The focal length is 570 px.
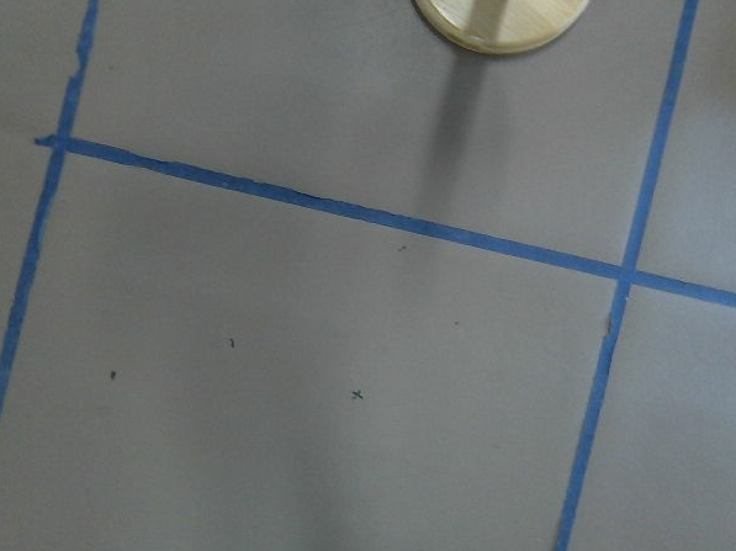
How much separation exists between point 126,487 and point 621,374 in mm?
353

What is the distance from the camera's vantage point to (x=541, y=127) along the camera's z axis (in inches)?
15.68

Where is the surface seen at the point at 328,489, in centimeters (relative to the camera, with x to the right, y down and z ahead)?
(-2.7, 14.9, 39.7)

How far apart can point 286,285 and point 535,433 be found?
0.20 metres

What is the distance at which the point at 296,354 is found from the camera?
0.39 meters

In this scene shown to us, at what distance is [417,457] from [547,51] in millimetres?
299

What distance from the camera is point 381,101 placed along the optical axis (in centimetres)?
39.3

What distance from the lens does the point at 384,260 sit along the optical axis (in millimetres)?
395

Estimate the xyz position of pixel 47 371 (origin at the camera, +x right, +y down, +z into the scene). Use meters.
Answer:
(-0.217, 0.065, 0.387)

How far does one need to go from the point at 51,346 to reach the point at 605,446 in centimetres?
39.0

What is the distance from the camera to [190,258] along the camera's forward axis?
0.39 metres

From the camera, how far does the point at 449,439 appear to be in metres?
0.40

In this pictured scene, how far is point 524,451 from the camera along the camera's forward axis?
1.319ft

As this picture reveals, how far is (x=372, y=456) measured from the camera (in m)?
0.40

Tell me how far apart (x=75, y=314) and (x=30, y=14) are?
20.6 centimetres

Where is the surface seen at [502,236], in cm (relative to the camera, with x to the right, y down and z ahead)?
(9.4, -2.8, 39.9)

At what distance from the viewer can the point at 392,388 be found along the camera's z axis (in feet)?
1.30

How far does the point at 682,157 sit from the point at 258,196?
0.30 meters
